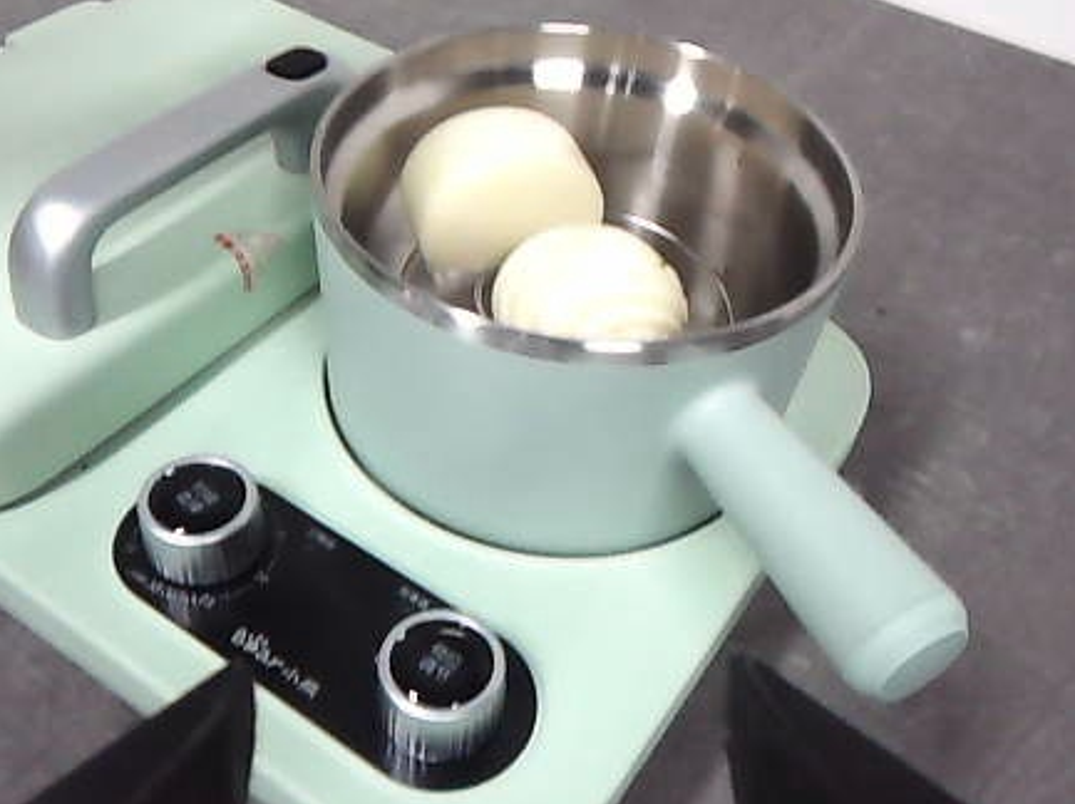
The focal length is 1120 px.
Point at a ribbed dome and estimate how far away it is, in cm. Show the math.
Position in the image: (592, 284)
Opposite edges: (492, 284), (679, 284)
Size in the image = 679 - 492 = 187 px
Physical size ≈ 5.4 cm
Distance = focal length × physical size / size in the image = 1120 × 5.4 / 187 = 32.3 cm
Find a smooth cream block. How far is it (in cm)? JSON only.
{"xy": [495, 184], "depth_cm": 34.5}
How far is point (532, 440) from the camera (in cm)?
29.4
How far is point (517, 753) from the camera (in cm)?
28.2
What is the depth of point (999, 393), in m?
0.469
